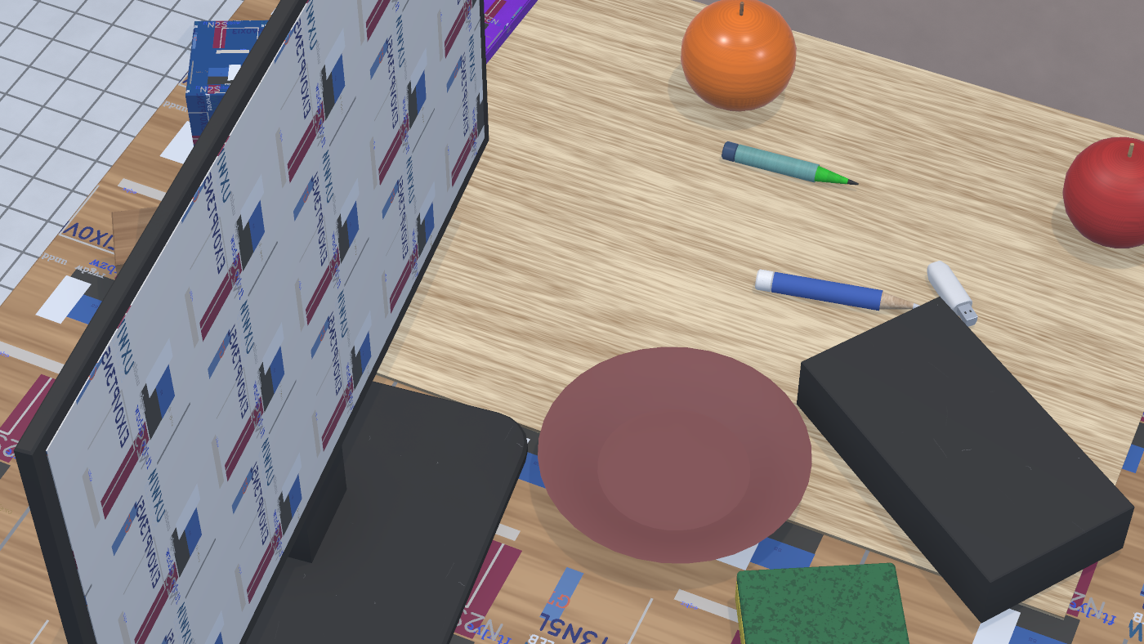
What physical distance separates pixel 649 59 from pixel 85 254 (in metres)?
0.40

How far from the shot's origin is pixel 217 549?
1.19 meters

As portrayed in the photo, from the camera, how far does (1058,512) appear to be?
1371mm

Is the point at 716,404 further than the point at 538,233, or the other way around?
the point at 538,233

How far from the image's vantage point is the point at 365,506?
141.6 cm

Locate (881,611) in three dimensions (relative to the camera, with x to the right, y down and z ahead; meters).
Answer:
(0.170, 0.160, 1.349)

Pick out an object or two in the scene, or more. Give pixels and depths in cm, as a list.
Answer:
- plug (951, 291): 151.7 cm
- plate (674, 455): 144.4 cm

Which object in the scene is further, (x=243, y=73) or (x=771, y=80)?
(x=771, y=80)

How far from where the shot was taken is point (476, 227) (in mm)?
1570

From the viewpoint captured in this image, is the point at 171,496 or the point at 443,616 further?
the point at 443,616

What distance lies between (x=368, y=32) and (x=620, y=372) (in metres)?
0.32

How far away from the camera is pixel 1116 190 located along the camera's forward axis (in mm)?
1511

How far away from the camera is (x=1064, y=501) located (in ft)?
4.51

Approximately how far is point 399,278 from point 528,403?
0.435 feet

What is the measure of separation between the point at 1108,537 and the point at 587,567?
29.5 centimetres

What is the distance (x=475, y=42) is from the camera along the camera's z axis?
1.43m

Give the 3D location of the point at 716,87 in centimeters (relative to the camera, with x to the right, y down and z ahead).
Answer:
(9.4, -15.3, 160.0)

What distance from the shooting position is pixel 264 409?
1210 mm
